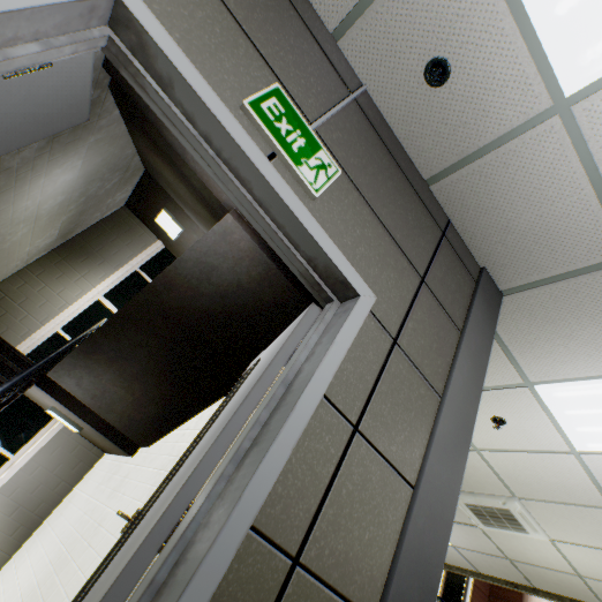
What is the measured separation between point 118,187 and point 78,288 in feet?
6.24

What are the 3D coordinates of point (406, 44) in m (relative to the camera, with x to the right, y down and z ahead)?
(0.57, -1.37, 1.98)

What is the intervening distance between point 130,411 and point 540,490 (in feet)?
16.2

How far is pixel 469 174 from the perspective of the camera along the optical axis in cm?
223

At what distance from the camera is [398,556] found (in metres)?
1.39

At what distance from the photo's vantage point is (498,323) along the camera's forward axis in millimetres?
2820

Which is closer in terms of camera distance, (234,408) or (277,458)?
(277,458)

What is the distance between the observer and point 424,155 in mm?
2295

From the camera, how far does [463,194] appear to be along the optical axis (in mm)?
2328

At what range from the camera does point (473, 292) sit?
7.91 feet

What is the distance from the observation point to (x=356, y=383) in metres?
1.54

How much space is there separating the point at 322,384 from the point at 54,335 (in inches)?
259

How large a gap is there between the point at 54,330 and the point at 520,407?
694 centimetres

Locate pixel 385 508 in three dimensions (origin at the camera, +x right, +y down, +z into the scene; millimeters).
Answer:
(348, 841, 1451)

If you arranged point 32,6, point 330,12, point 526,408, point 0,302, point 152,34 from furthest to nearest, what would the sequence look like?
point 0,302 > point 526,408 > point 330,12 > point 152,34 > point 32,6

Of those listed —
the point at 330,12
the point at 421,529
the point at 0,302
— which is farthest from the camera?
the point at 0,302

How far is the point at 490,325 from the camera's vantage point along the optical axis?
2.39 meters

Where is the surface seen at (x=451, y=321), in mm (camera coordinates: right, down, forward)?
(908, 123, 2148)

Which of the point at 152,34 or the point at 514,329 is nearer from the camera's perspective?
the point at 152,34

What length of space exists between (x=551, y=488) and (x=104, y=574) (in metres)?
4.44

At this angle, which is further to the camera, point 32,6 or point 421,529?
point 421,529

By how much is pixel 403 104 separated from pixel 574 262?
1.46 metres

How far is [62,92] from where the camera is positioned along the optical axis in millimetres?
1532
